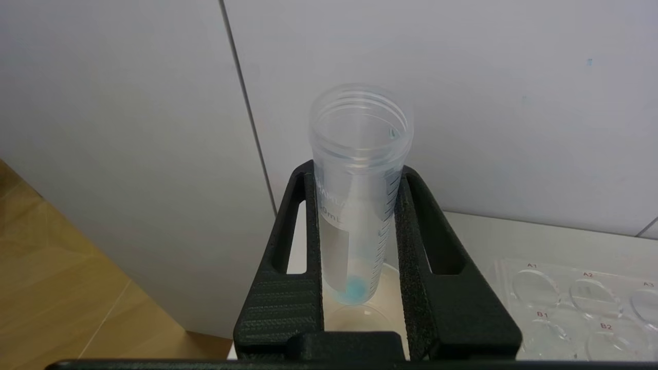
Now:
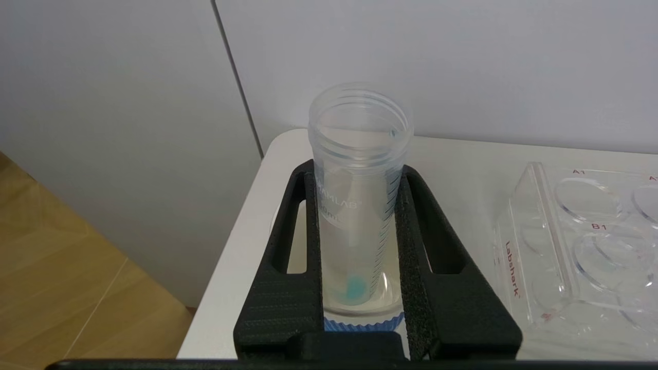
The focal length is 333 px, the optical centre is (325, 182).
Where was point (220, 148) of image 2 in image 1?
[238, 202]
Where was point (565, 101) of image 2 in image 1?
[532, 188]
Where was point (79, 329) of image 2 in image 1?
[80, 350]
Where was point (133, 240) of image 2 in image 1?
[144, 269]
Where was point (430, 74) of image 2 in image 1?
[421, 162]
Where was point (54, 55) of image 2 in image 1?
[102, 124]
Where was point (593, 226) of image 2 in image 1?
[538, 314]
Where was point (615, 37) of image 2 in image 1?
[566, 149]
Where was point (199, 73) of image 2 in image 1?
[227, 147]
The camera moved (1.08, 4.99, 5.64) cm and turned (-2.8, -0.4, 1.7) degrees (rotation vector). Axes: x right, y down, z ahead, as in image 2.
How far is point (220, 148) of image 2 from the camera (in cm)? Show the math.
Same point in image 1: (238, 202)
Lens distortion: small
Corrected for the turn = (238, 202) rotated by (2.8, 0.4, -1.7) degrees = (241, 188)
Disparity in y = 188 - 148 = 40 px
Pixels from centre = 188 - 182 = 6 px
Depth = (focal length × move down - pixels from centre × move ahead) / disparity = (333 × 4.99 - 6 × 5.64) / 40 = (1661.67 - 33.84) / 40 = 1627.83 / 40 = 40.7 cm
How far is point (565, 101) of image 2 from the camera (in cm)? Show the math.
Same point in image 1: (532, 188)
Lens distortion: small
Corrected for the turn = (532, 188) rotated by (2.8, 0.4, -1.7) degrees = (535, 166)
Disparity in y = 166 - 101 = 65 px
Pixels from centre = 166 - 182 = -16 px
Depth = (focal length × move down - pixels from centre × move ahead) / disparity = (333 × 4.99 - (-16) × 5.64) / 65 = (1661.67 - (-90.24)) / 65 = 1751.91 / 65 = 27.0 cm
